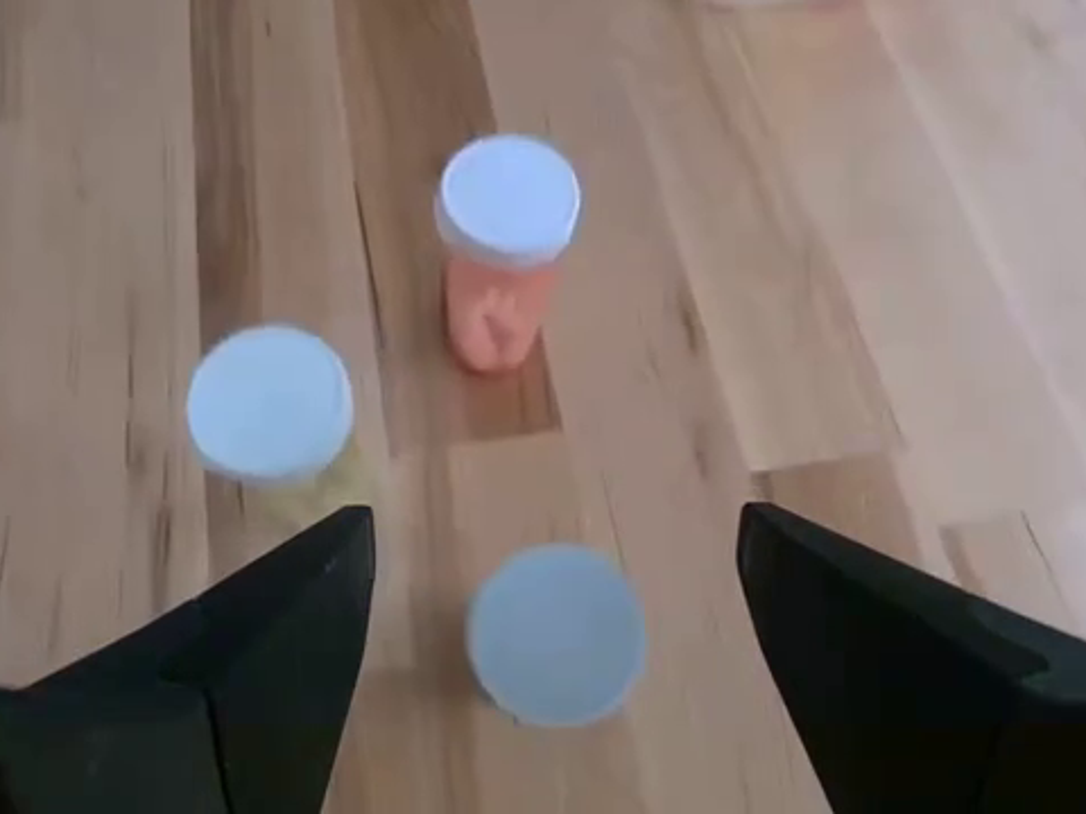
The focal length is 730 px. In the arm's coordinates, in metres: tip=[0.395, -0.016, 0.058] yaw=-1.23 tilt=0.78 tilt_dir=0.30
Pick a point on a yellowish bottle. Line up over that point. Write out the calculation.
Yellowish bottle: pixel (277, 423)
Spot straight below the gripper: (569, 535)
Offset right in the picture ≈ -0.045 m
Offset up in the picture ≈ 0.016 m
Picture right, in the arm's axes = (cos(yaw), sin(yaw)) = (cos(-1.23), sin(-1.23)) = (0.334, -0.942)
Picture up, in the arm's axes = (-sin(yaw), cos(yaw)) = (0.942, 0.334)
Move = offset right * picture right + offset up * picture up = -0.045 * (0.334, -0.942) + 0.016 * (0.942, 0.334) = (0.000, 0.048) m
Target = tip + move = (0.395, -0.016) + (0.000, 0.048) = (0.395, 0.032) m
Distance to move = sqrt(0.000^2 + 0.048^2) = 0.048 m
Lined up already (within 0.02 m)? 0.048 >= 0.02, so no
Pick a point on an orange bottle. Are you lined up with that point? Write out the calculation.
Orange bottle: pixel (501, 256)
Spot straight below the gripper: (569, 535)
Offset right in the picture ≈ -0.011 m
Offset up in the picture ≈ 0.050 m
Picture right, in the arm's axes = (cos(yaw), sin(yaw)) = (cos(-1.23), sin(-1.23)) = (0.334, -0.942)
Picture up, in the arm's axes = (-sin(yaw), cos(yaw)) = (0.942, 0.334)
Move = offset right * picture right + offset up * picture up = -0.011 * (0.334, -0.942) + 0.050 * (0.942, 0.334) = (0.043, 0.027) m
Target = tip + move = (0.395, -0.016) + (0.043, 0.027) = (0.438, 0.011) m
Distance to move = sqrt(0.043^2 + 0.027^2) = 0.051 m
Lined up (within 0.02 m)? 0.051 >= 0.02, so no
